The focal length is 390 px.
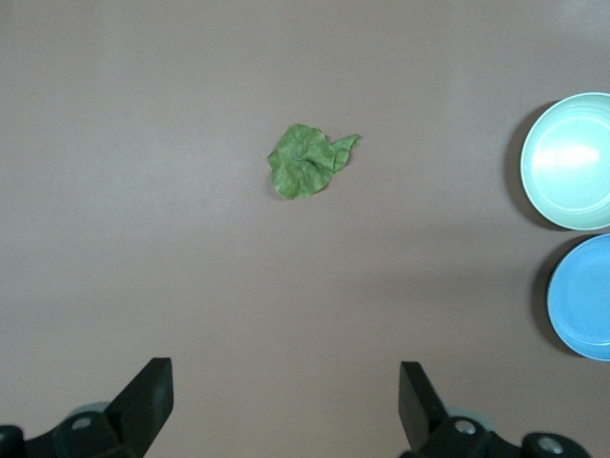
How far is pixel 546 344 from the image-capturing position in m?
0.594

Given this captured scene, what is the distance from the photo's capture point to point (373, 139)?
0.579 meters

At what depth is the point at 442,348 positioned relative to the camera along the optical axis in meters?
0.598

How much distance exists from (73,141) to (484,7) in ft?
2.118

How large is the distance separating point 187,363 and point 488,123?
0.593 metres

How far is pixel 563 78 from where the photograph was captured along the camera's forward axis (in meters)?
0.565

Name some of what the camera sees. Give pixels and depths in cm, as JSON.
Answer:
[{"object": "blue plate", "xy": [591, 296], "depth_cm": 57.9}, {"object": "mint plate", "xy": [575, 160], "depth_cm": 56.6}]

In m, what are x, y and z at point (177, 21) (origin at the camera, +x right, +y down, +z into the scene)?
(-0.188, -0.307, 0.574)

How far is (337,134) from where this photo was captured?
0.580 m

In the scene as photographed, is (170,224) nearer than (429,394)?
No

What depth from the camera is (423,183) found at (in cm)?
58.2

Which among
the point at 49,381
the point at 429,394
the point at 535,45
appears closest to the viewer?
the point at 429,394

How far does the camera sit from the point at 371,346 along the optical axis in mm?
600

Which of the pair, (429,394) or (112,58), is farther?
(112,58)

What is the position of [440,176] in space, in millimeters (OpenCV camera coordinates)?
(204, -80, 580)

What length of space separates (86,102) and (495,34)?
61.9cm

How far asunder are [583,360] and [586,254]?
0.170 m

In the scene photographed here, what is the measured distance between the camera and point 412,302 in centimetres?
59.4
